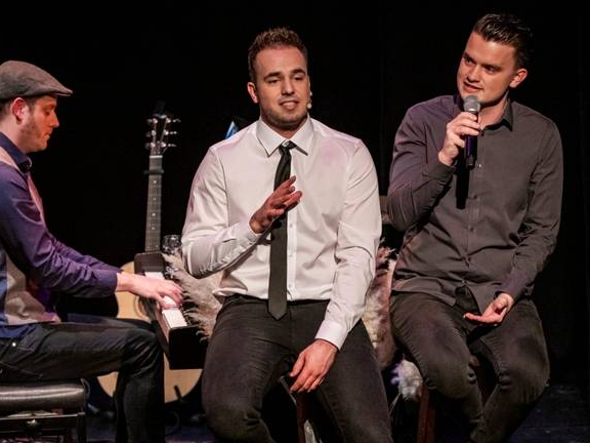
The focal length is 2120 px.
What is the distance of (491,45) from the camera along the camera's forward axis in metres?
7.71

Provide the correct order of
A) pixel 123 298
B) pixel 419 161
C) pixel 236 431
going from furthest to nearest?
pixel 123 298, pixel 419 161, pixel 236 431

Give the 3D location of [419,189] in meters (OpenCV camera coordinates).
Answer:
(0.44, -0.11, 7.45)

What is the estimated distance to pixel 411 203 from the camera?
7.53 meters

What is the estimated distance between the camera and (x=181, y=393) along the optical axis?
11.0 metres

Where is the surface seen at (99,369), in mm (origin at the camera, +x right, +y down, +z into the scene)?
(-740, 561, 8014)

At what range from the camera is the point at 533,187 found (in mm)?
7943

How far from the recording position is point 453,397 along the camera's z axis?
283 inches

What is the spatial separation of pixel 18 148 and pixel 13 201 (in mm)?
597

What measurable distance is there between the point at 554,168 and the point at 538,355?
3.03 ft

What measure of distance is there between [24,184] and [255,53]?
1.10 m

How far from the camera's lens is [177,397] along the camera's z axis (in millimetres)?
11016

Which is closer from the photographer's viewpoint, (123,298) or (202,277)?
(202,277)

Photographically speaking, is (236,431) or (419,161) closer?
(236,431)

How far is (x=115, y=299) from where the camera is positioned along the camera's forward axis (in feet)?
39.0

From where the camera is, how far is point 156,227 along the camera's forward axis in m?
10.3

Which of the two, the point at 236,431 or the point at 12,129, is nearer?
the point at 236,431

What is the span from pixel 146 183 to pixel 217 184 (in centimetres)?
431

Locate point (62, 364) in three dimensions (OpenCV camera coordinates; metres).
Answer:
(-0.86, 0.53, 7.87)

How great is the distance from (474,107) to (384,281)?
137cm

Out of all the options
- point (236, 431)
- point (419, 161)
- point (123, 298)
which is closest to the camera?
point (236, 431)

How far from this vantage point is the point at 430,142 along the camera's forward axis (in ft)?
26.1

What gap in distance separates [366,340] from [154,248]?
10.6 feet
